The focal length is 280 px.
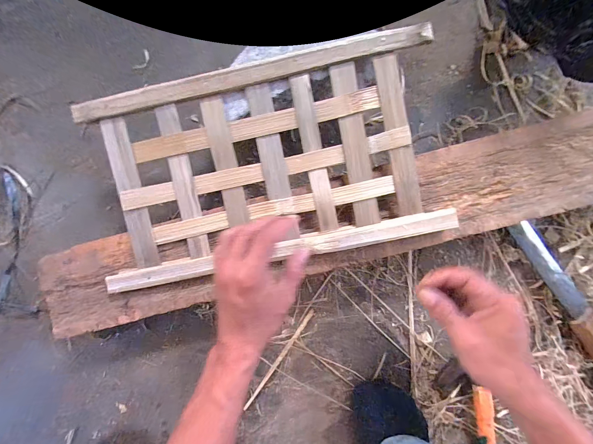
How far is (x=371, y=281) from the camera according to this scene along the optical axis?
384 millimetres

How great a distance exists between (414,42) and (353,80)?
0.259 ft

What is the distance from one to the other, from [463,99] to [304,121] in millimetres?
234

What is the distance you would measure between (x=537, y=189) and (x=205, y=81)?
415mm

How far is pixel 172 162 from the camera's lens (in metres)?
0.333

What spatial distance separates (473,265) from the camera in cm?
37.8

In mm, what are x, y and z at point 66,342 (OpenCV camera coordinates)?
(-325, 170, 390)

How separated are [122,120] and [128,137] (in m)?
0.021

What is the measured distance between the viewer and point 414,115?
38.3 cm

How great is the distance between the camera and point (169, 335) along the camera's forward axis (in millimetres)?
391

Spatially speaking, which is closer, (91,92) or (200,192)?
(200,192)

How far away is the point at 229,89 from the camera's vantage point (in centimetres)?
32.6

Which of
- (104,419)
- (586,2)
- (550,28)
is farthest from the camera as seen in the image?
(104,419)

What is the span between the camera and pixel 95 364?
1.291 ft

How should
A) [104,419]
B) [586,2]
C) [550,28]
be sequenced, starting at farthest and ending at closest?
1. [104,419]
2. [550,28]
3. [586,2]

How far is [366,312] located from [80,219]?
42.9cm

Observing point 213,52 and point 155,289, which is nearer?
point 155,289

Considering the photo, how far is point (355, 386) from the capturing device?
1.253 feet

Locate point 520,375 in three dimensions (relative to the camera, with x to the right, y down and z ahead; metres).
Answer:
(0.184, 0.126, 0.227)

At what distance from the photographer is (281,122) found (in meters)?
0.326

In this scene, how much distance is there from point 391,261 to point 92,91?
1.617ft

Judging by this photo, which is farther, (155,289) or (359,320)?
(359,320)

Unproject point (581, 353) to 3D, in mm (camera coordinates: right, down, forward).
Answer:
(373, 173, 361)
